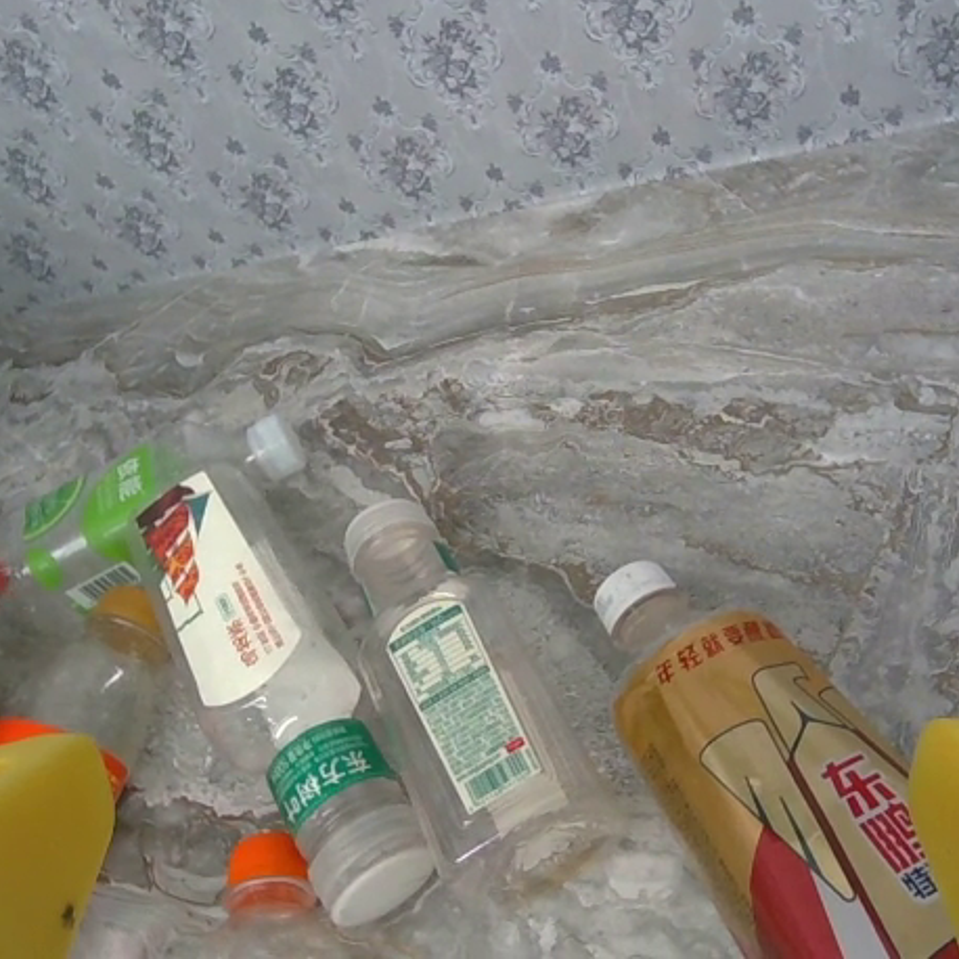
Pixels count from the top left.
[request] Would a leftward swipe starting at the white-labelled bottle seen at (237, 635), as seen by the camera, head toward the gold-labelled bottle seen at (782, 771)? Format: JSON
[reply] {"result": "no"}
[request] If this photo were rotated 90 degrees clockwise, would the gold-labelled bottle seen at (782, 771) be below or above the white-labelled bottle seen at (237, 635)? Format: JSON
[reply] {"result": "below"}
